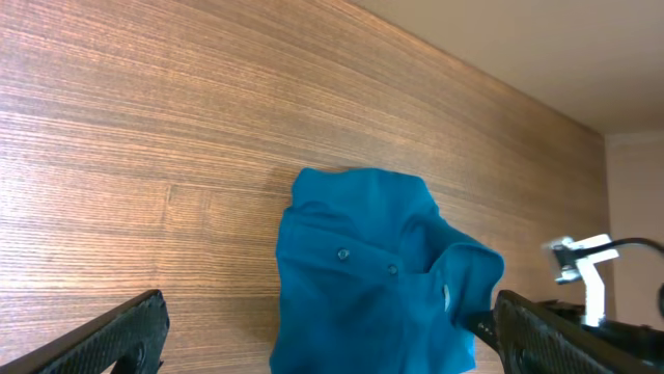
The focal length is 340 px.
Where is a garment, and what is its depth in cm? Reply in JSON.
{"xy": [388, 275], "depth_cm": 37.5}
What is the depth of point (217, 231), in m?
0.33
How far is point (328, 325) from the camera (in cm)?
34.8
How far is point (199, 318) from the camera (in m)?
0.32
